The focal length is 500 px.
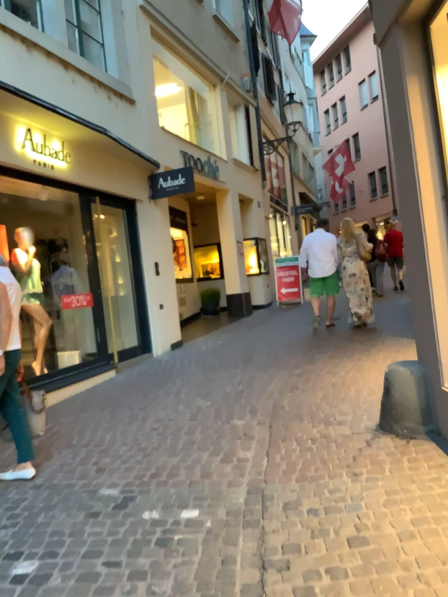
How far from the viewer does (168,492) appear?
2.95 m

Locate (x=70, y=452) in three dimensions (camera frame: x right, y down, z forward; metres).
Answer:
(-1.14, 1.19, 3.73)

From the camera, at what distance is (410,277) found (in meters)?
3.39

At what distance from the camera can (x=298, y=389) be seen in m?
4.83

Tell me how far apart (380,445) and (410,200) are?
159cm

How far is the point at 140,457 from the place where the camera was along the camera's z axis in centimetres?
352

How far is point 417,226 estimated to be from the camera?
3.24m

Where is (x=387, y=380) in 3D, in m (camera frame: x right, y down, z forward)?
(1.14, 0.61, 3.47)

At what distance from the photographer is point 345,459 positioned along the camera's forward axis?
3.12m

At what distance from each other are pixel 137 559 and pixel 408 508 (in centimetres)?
132

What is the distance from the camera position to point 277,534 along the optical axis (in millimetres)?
2400

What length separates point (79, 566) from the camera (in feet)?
7.43

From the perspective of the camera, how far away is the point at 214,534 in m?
2.46

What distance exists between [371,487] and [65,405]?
3278mm

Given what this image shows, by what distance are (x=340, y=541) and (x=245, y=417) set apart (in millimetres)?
1955

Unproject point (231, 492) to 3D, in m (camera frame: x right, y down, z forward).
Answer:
(0.05, 1.15, 2.89)
